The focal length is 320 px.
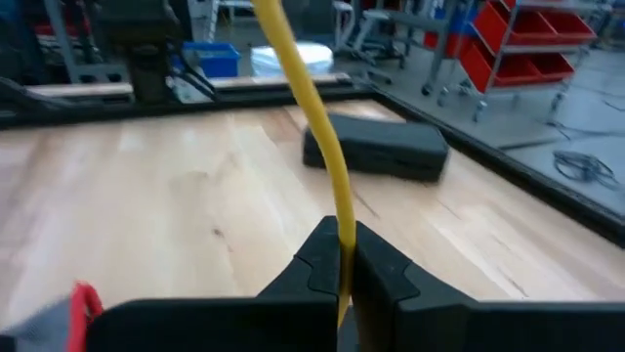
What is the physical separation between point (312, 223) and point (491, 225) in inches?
6.51

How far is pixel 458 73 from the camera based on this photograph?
3.17m

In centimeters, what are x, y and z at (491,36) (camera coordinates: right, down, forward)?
(141.7, -112.3, 249.6)

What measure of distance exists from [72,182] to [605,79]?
18.339ft

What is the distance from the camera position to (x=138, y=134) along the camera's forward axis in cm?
39.7

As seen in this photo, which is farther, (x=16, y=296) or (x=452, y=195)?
(x=452, y=195)

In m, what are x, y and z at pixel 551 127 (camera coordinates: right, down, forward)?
(2.031, -0.427, 2.676)

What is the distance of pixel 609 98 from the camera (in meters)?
3.47

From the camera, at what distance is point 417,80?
11.765ft

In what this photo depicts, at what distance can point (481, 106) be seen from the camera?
269.4 centimetres

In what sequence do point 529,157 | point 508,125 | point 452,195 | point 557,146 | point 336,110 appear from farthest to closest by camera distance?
point 508,125 → point 557,146 → point 529,157 → point 336,110 → point 452,195

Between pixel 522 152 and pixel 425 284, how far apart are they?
2612mm

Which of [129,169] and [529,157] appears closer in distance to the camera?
[129,169]

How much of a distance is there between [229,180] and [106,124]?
22.2 centimetres

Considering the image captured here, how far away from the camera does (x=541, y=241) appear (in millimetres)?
272

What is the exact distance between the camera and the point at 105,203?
278 mm

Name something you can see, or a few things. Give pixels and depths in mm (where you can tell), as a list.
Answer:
- yellow cord (344,224)
- black block (376,147): 332 mm

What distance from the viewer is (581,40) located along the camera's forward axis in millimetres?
2760
